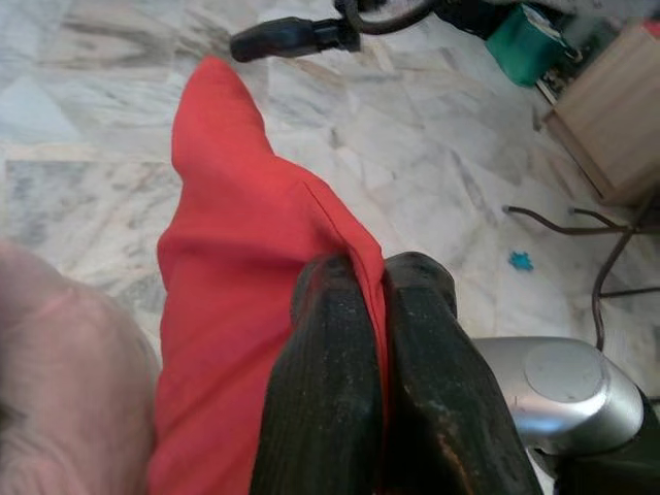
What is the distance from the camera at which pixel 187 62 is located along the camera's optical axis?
1311 millimetres

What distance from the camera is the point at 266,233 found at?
112 millimetres

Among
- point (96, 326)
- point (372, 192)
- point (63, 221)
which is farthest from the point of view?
point (372, 192)

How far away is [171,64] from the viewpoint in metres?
1.275

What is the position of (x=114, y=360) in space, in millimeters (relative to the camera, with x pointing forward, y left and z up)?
(570, 298, -153)

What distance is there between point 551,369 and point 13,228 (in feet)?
3.175

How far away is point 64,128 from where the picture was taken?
0.993 m

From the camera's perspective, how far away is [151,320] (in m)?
0.845

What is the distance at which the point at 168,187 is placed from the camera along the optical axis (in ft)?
3.364

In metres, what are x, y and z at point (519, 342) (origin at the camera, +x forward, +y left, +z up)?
(0.344, -0.157, -0.078)

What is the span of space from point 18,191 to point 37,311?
1.648 ft

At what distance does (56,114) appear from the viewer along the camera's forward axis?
1.003 m

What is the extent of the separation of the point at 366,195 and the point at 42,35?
3.295 ft

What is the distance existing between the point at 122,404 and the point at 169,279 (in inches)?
17.20

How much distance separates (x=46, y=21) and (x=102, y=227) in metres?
0.709

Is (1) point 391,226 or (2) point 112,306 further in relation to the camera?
(1) point 391,226

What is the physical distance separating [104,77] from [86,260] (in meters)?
0.578

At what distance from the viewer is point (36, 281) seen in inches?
21.14

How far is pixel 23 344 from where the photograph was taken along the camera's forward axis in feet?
1.629

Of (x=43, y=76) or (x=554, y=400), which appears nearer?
(x=554, y=400)

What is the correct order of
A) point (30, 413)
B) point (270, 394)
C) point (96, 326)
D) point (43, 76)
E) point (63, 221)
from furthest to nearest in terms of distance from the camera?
point (43, 76)
point (63, 221)
point (96, 326)
point (30, 413)
point (270, 394)

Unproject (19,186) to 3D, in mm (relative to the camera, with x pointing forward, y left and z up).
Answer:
(878, 663, 135)
